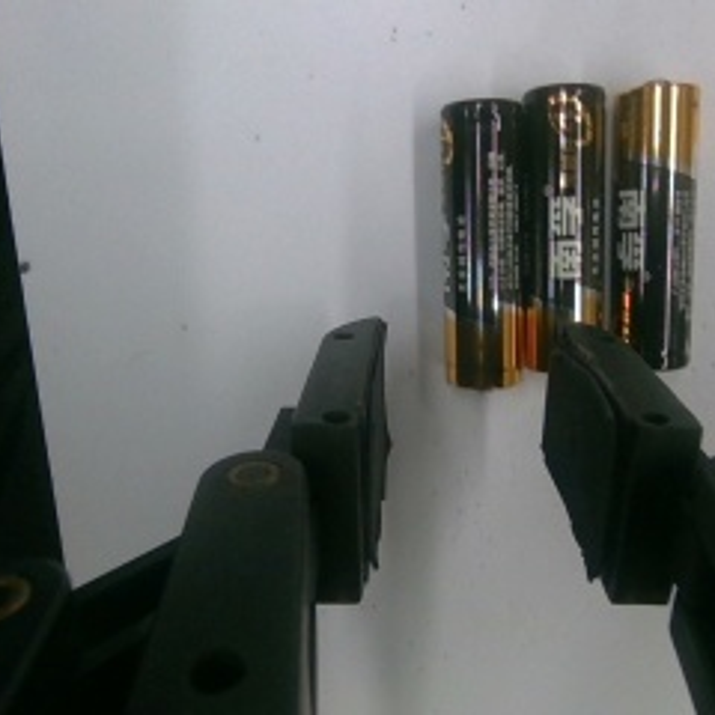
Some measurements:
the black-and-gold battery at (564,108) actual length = 3.9 centimeters.
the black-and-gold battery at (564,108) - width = 1.3 centimeters.
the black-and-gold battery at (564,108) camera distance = 10.6 centimeters.
